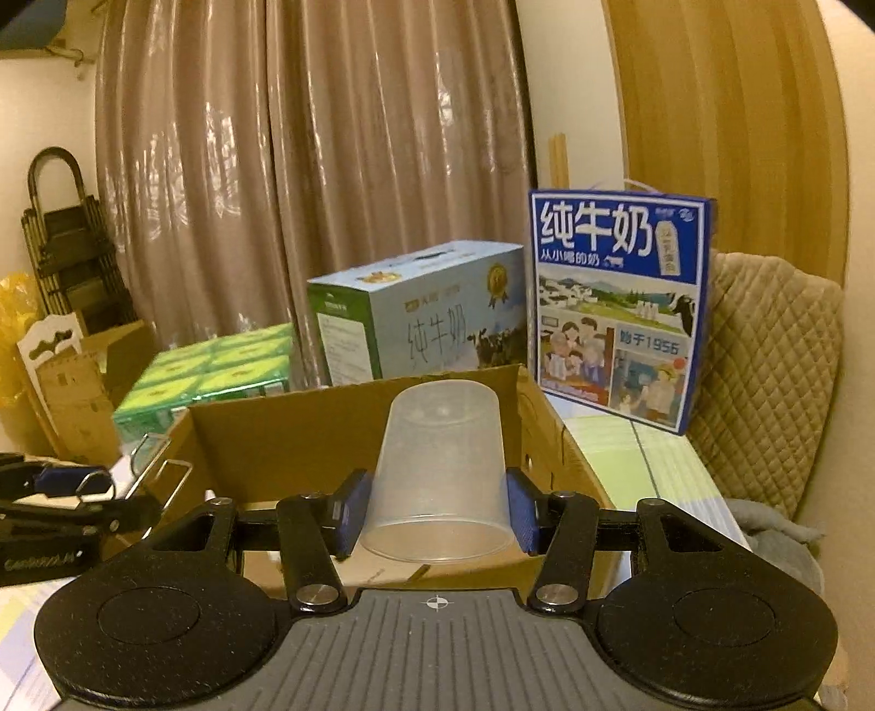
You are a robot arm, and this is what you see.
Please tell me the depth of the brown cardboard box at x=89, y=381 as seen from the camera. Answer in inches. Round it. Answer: It's roughly 34 inches from the lens.
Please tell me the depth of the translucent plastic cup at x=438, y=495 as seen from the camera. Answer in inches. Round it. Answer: It's roughly 5 inches from the lens.
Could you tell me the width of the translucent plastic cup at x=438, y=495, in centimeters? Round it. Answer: It's about 4 centimeters across.
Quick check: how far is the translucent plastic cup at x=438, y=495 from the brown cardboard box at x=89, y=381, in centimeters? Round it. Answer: They're about 125 centimeters apart.
